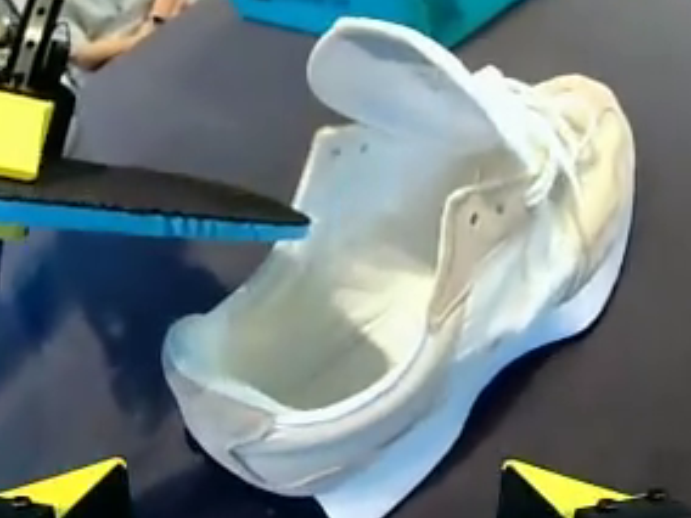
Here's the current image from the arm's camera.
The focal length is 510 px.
depth check: point <62, 490> beyond point <434, 487>?
1. Yes
2. No
Answer: 2. No
Say which is nearer to the lens: point <628, 237> or point <273, 278>.
1. point <273, 278>
2. point <628, 237>
Answer: 1. point <273, 278>
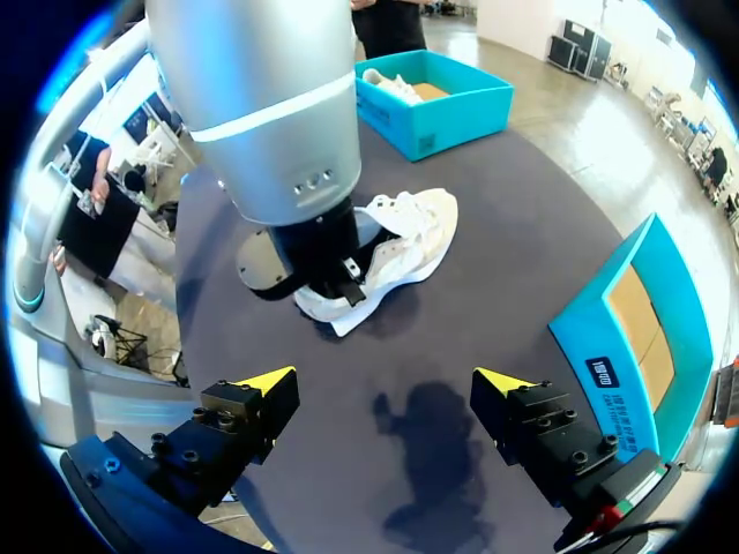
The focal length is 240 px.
depth check: point <553, 352> beyond point <240, 133>?
1. No
2. Yes
Answer: 2. Yes
Say which is nearer to the lens: point <543, 225> or point <349, 177>.
1. point <543, 225>
2. point <349, 177>
Answer: 2. point <349, 177>
